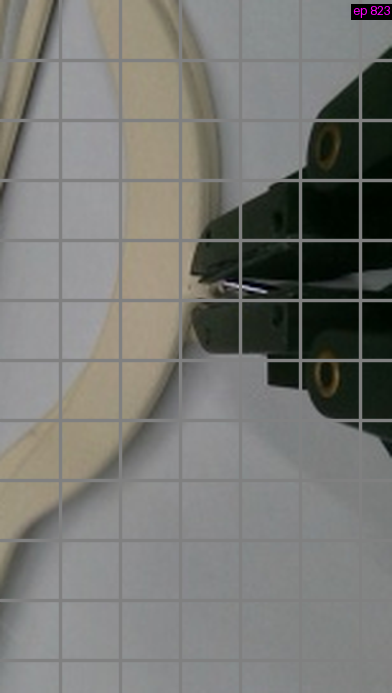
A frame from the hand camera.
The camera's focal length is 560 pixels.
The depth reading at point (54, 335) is 5.4 inches.
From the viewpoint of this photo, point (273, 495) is 4.4 inches away.
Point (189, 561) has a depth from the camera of 4.7 inches.
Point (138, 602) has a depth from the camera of 4.9 inches.
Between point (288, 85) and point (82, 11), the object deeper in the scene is point (82, 11).
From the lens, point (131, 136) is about 4.1 inches away.
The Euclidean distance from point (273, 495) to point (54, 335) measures 2.6 inches.
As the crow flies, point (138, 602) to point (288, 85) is 4.5 inches.
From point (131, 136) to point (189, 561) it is 3.5 inches.
